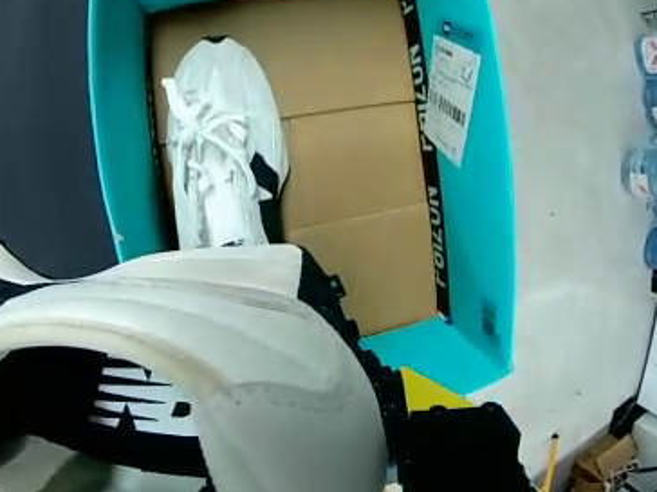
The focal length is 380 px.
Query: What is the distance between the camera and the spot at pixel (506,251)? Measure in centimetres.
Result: 28.5 centimetres.
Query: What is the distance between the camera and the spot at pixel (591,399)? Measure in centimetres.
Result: 181.7 centimetres.
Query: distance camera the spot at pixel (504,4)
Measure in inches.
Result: 45.3 inches.
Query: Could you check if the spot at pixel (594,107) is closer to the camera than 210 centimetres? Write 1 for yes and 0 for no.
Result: 1
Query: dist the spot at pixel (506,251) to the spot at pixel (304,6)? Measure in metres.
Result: 0.310 metres.
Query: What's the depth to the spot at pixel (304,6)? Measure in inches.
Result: 13.2 inches.
